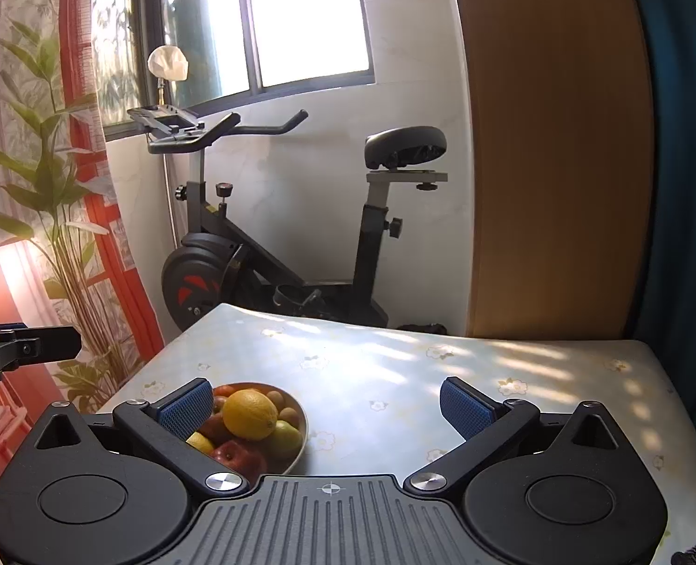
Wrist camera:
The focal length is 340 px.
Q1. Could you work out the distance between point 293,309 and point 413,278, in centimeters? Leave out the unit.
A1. 57.4

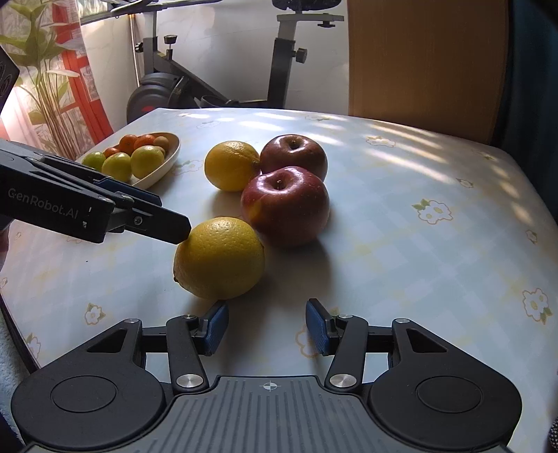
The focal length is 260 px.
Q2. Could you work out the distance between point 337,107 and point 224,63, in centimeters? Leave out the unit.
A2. 57.9

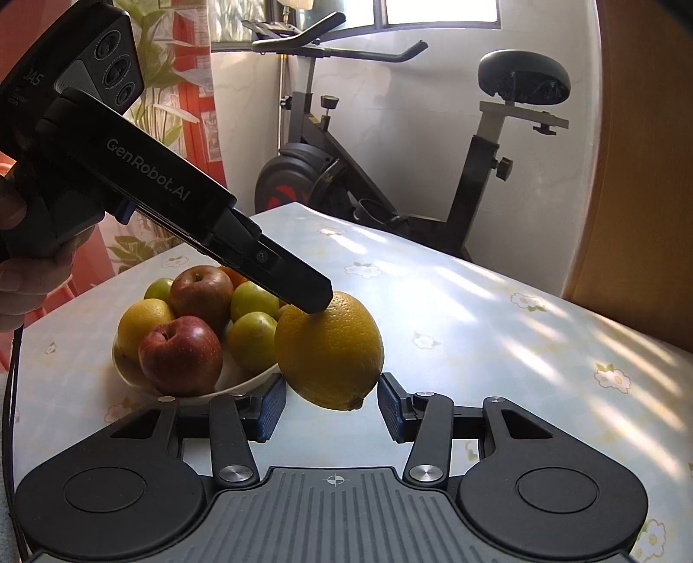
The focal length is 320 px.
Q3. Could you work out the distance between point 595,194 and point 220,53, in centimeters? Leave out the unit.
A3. 128.9

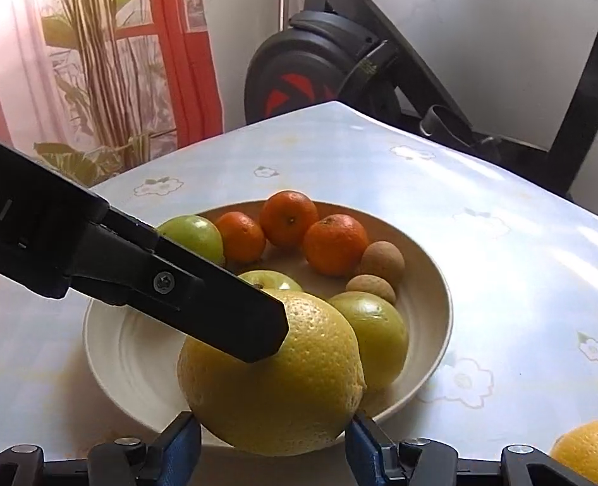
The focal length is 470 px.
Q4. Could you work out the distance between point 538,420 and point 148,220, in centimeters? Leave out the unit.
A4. 31.2

